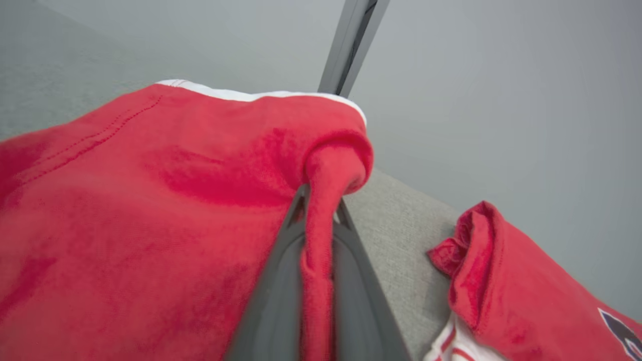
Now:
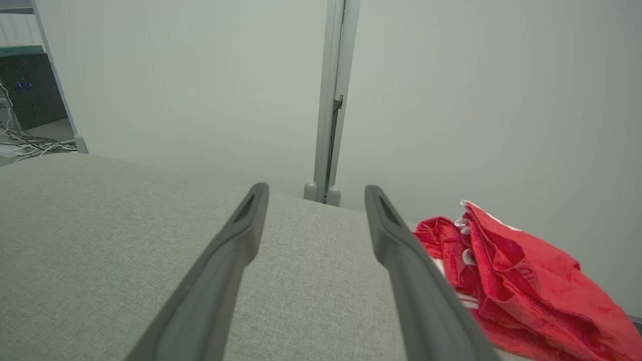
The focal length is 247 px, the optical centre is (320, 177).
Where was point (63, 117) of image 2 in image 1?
out of view
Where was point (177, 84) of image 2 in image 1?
out of view
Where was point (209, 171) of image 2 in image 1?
[171, 47]
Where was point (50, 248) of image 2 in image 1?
out of view
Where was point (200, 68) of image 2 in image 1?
out of view
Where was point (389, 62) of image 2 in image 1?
out of view
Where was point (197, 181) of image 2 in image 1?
[110, 45]
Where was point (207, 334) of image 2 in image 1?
on the gripper
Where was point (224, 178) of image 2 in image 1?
[190, 62]
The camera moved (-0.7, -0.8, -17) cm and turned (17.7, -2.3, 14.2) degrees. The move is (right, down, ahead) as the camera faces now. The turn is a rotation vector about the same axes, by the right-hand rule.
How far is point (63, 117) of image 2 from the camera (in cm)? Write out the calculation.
Same point in image 1: out of view, so can't triangulate
Depth ≈ 179.8 cm
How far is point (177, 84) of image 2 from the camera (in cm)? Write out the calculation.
Same point in image 1: out of view, so can't triangulate
Depth ≈ 71.4 cm
